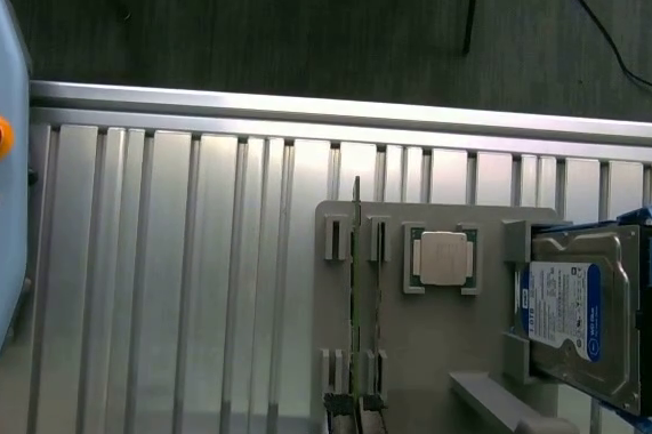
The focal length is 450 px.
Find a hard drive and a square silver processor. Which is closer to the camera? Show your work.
Hard drive: pixel (598, 306), depth ≈ 26.2 cm
Square silver processor: pixel (443, 264), depth ≈ 36.4 cm
Compare the depths: 26.2 < 36.4
Closer to the camera: hard drive
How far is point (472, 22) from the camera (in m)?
1.214
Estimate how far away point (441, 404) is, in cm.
37.2
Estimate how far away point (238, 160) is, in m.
0.389
